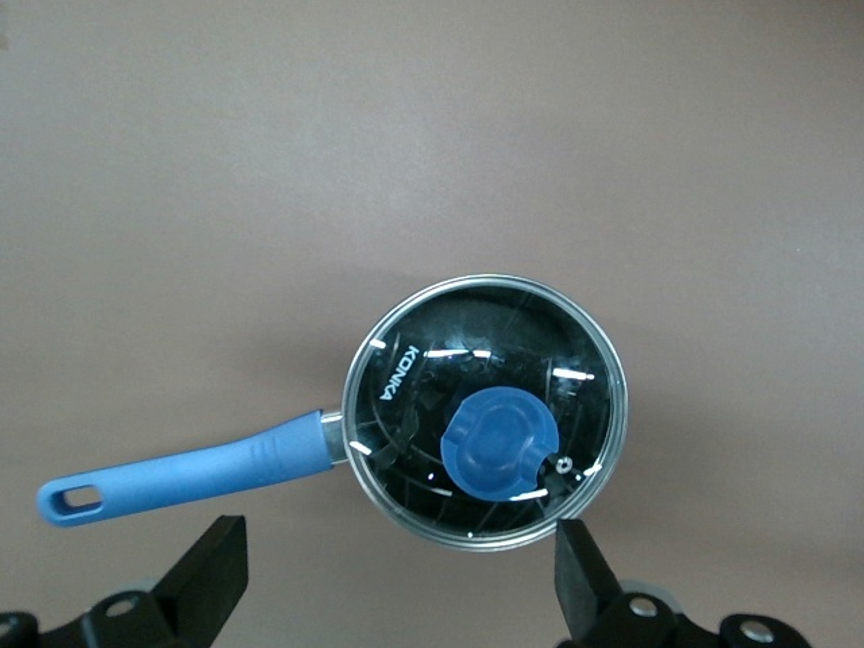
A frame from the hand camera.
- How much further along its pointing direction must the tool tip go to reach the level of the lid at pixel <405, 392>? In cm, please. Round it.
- 13 cm
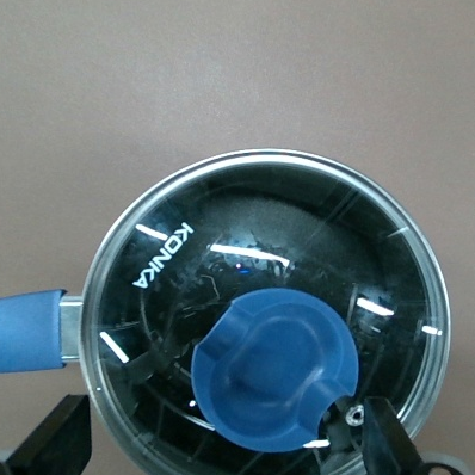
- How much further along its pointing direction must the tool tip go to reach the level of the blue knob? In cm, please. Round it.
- 1 cm
